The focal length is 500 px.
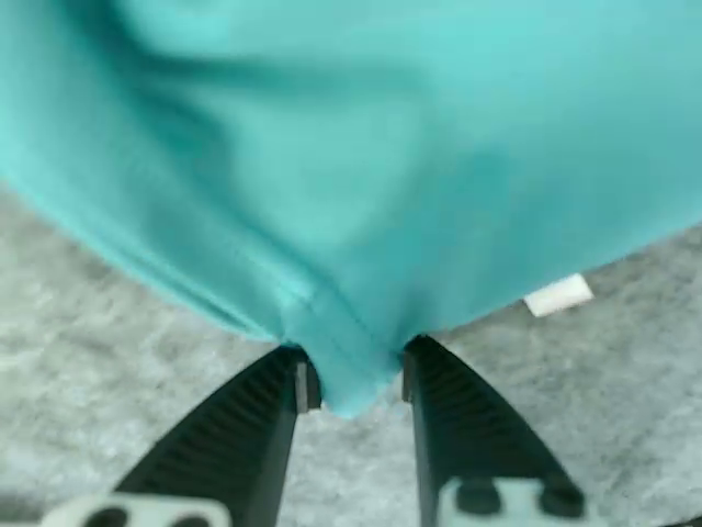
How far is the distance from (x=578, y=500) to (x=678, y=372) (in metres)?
0.104

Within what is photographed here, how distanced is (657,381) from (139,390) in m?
0.153

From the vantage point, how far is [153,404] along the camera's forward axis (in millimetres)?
133

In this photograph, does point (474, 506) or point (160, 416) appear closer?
point (474, 506)

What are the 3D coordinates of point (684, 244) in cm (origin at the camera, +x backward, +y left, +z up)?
(-12.4, -8.5, 0.4)

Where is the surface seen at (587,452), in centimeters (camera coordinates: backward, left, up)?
(-17.1, -8.4, -6.6)

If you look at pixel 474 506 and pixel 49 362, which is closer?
pixel 474 506

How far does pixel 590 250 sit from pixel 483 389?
0.048 metres

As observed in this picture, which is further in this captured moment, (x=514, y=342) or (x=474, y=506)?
(x=514, y=342)

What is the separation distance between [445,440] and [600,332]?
0.237ft

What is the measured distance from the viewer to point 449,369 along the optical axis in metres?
0.112

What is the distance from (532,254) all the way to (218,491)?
8.9 cm

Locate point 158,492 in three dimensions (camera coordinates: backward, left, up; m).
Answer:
(-0.081, 0.029, -0.037)

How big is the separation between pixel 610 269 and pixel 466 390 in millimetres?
53

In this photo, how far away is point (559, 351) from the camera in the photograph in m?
0.142

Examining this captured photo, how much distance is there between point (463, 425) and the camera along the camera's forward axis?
0.095 meters

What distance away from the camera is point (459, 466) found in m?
0.085

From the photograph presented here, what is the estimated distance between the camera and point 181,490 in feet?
0.267

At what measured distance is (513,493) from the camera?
77mm

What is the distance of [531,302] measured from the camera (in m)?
0.129

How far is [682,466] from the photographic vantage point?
0.607 ft
